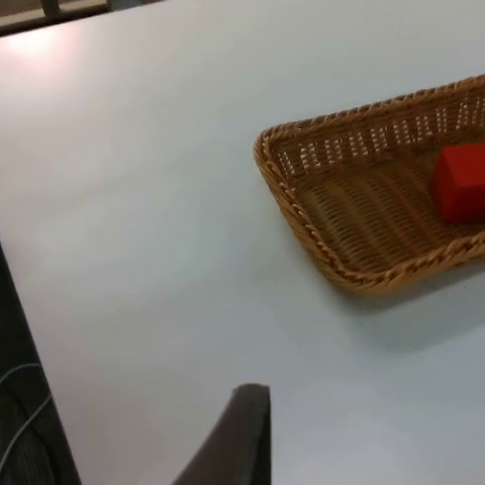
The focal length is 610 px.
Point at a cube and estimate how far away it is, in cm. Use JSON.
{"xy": [472, 180], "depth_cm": 51.6}
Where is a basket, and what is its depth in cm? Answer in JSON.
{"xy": [292, 207], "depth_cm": 49.6}
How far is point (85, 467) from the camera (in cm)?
42.0
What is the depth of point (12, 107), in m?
0.665
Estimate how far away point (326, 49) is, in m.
0.759
